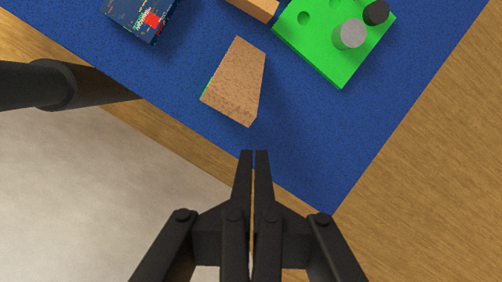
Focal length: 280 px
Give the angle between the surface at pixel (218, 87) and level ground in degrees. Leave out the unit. 63
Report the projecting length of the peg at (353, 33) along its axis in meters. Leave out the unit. 0.038
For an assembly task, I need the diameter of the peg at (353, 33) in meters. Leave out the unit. 0.051
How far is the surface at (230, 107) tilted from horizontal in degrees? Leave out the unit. 26
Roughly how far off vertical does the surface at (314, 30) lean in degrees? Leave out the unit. 90
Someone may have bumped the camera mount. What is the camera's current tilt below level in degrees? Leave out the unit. 76
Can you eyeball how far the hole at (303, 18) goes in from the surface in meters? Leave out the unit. 0.012
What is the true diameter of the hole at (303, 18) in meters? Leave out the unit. 0.026
